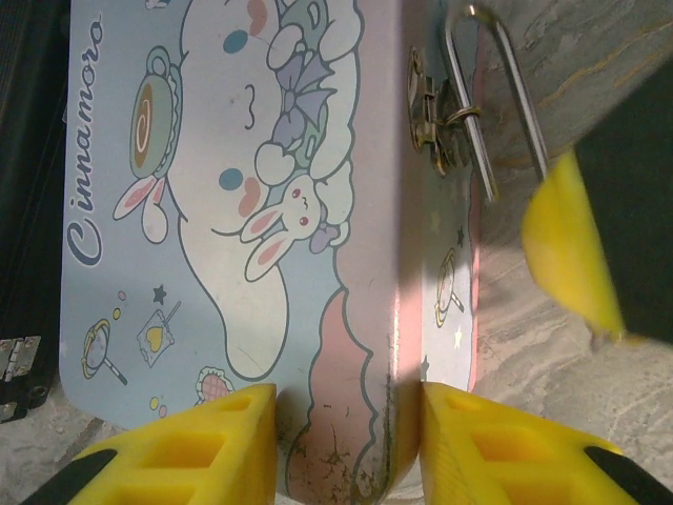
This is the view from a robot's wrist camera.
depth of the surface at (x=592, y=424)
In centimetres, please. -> About 12.3 centimetres
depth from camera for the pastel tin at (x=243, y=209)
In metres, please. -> About 0.100 metres
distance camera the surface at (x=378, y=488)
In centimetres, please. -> About 7.9 centimetres
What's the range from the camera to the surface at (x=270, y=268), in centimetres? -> About 9.4 centimetres
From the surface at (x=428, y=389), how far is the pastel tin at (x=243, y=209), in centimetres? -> About 5.9 centimetres
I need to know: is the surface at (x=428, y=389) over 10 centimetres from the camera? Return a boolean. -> False
